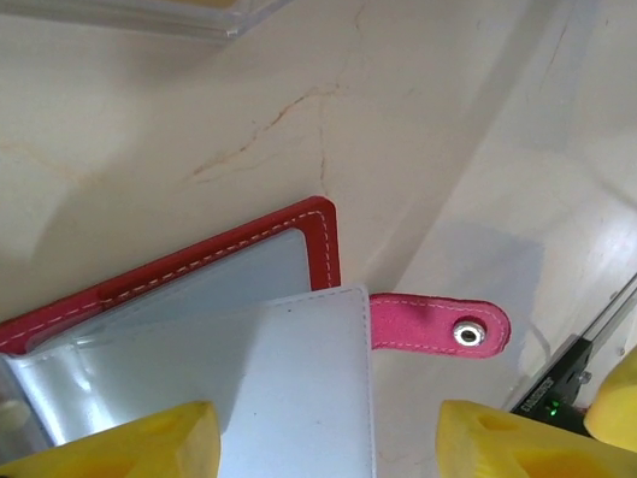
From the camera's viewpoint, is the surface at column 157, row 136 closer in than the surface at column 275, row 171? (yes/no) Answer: yes
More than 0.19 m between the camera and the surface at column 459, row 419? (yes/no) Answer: no
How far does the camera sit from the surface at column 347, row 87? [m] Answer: 0.116
